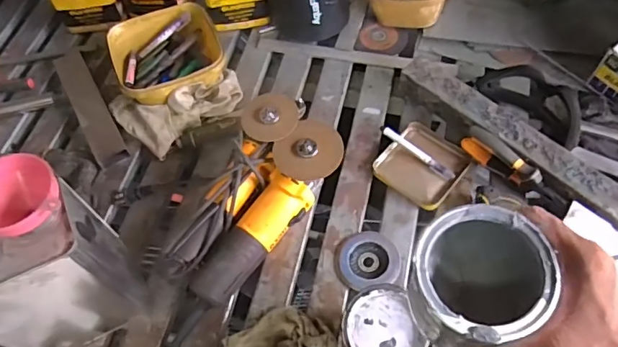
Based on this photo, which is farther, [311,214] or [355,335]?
[311,214]

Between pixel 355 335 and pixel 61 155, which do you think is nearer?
pixel 355 335

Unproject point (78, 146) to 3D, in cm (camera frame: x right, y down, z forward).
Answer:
(-38.6, -4.5, 83.2)

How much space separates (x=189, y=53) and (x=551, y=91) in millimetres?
576

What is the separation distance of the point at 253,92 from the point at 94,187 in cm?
30.1

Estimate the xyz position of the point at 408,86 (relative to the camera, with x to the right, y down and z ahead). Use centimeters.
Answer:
(16.1, -14.3, 81.0)

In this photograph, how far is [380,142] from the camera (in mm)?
801

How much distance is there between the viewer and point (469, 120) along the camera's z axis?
2.429ft

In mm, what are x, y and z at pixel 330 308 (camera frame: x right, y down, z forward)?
(30, 182, 671)

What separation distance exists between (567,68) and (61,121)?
0.858 metres

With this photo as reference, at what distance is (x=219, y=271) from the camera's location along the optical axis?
64.5 centimetres

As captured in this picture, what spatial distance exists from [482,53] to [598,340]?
2.084ft

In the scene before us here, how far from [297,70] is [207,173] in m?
0.247

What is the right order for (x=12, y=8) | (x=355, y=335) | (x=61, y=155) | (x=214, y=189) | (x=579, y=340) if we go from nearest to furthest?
(x=579, y=340), (x=355, y=335), (x=214, y=189), (x=61, y=155), (x=12, y=8)

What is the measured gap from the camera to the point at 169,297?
0.689 m

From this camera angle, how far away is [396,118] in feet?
2.740

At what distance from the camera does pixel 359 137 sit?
0.798 meters

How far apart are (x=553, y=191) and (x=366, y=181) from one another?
26.5 centimetres

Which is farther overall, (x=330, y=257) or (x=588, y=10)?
(x=588, y=10)

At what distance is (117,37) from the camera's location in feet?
2.742

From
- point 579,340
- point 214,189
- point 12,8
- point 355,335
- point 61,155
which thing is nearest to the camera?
point 579,340

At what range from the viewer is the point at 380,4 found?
0.871 metres

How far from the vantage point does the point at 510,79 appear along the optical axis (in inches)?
33.53
